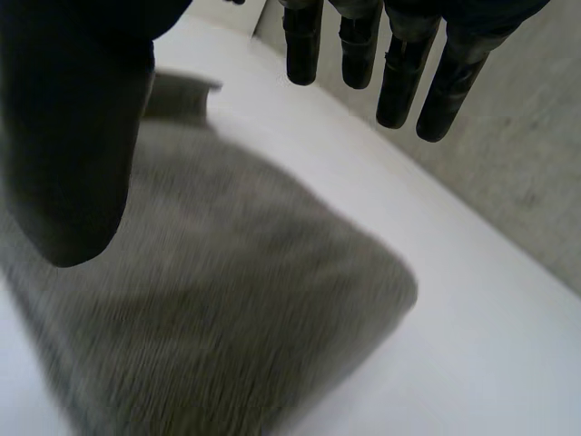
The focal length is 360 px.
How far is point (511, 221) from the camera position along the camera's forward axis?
61.4cm

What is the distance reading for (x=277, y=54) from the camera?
90.6 centimetres

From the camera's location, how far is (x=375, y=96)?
761 millimetres

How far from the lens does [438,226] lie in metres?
0.50

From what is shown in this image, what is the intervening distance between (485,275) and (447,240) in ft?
0.21

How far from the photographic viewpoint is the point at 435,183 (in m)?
0.67

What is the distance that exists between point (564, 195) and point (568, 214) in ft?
0.10

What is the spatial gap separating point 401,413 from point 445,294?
0.540 feet

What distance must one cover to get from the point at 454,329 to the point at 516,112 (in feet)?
1.49

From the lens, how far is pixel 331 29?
0.82 metres

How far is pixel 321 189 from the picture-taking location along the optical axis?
438 mm

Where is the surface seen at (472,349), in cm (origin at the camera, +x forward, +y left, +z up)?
(30.9, -16.2, -11.7)

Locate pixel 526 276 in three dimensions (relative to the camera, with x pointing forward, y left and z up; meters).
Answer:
(0.512, -0.346, -0.089)

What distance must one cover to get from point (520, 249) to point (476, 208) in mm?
99

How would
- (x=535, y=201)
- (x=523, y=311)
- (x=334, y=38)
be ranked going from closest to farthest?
(x=523, y=311), (x=535, y=201), (x=334, y=38)

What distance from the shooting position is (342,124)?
2.253ft

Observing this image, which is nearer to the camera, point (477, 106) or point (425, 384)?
point (425, 384)

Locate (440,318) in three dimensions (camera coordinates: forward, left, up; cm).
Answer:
(32.3, -13.9, -9.4)

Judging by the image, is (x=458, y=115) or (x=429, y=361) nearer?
(x=429, y=361)

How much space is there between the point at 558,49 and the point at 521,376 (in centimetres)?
51.1

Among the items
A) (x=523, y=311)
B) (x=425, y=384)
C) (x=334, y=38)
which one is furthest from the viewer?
(x=334, y=38)

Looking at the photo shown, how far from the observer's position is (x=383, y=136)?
756 mm

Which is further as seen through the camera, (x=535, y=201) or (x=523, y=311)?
(x=535, y=201)
